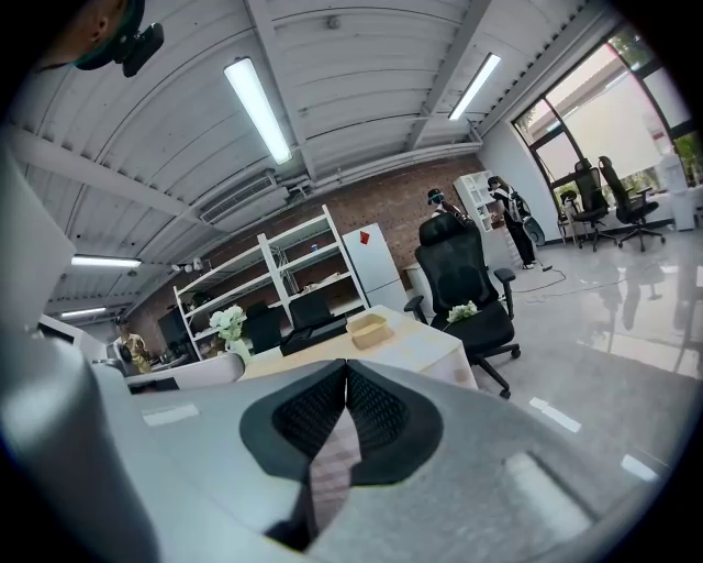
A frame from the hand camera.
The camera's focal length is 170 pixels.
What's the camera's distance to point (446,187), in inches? 107.7 inches.
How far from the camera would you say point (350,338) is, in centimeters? 56.3 centimeters.
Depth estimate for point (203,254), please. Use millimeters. 2681 millimeters.
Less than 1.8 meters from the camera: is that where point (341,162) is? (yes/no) No.
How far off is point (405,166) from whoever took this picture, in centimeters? 270.2 centimeters.
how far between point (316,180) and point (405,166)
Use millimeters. 1693 millimeters.
